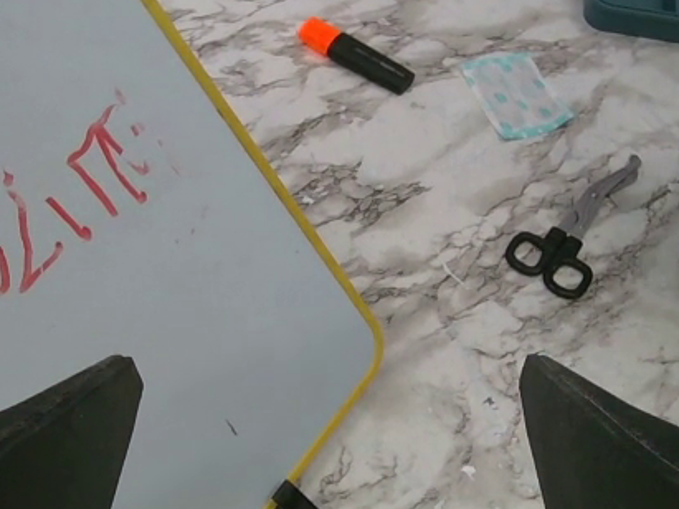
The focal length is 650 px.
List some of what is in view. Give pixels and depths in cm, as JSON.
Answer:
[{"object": "yellow-framed whiteboard", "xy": [23, 215], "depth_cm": 25.7}, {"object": "orange-capped black marker", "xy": [356, 57], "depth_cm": 54.3}]

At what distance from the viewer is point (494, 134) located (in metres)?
0.518

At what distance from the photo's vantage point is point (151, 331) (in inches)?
11.58

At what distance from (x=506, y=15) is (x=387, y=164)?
20.7cm

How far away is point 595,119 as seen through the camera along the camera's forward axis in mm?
528

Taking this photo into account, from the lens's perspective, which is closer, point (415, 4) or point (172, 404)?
point (172, 404)

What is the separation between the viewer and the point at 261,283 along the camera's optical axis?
33.0 centimetres

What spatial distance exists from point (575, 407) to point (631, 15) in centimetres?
54.9

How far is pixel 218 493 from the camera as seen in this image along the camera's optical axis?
0.324 m

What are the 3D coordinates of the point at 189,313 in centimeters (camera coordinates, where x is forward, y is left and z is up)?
(30.5, 7.0, -2.8)

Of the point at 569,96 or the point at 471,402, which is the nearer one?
the point at 471,402

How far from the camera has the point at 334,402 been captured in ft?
1.210

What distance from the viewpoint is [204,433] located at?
31.5 centimetres

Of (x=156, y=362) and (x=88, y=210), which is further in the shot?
(x=156, y=362)

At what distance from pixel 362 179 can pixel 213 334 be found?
0.715ft

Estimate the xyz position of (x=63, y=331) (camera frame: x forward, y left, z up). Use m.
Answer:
(0.270, 0.114, -0.032)

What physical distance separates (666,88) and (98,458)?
561mm

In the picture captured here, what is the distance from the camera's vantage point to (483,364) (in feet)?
1.369
